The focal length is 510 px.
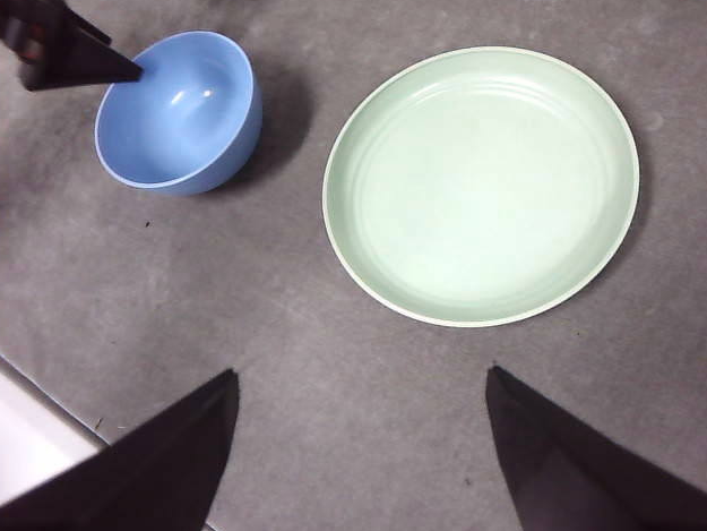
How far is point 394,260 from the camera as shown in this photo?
1.148 ft

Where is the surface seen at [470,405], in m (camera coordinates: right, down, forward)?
(0.071, 0.086, 0.311)

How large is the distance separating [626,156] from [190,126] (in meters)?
0.330

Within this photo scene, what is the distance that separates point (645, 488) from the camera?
0.236ft

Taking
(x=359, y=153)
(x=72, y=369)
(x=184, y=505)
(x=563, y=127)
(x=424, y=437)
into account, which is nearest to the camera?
(x=184, y=505)

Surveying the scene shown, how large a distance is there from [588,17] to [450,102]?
0.118 meters

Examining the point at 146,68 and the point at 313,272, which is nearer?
the point at 313,272

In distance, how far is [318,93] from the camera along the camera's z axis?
1.382 feet

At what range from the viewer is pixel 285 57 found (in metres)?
0.444

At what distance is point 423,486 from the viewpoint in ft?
0.998

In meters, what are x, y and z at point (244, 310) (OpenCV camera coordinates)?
(-0.080, 0.033, 0.377)

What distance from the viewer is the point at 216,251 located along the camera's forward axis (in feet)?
1.313

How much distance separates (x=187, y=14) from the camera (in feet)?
1.635

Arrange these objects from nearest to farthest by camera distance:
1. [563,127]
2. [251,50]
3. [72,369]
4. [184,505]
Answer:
1. [184,505]
2. [563,127]
3. [72,369]
4. [251,50]

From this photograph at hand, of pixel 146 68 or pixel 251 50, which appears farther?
pixel 251 50

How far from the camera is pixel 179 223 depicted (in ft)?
1.378

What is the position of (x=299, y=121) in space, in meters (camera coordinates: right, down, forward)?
(-0.044, -0.118, 0.418)

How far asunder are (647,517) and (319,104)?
39.4 centimetres

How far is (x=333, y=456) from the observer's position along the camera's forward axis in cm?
32.5

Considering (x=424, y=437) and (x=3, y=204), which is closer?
(x=424, y=437)

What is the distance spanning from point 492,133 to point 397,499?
250mm

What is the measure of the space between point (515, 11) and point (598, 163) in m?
0.150

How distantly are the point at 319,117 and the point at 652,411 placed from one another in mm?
308
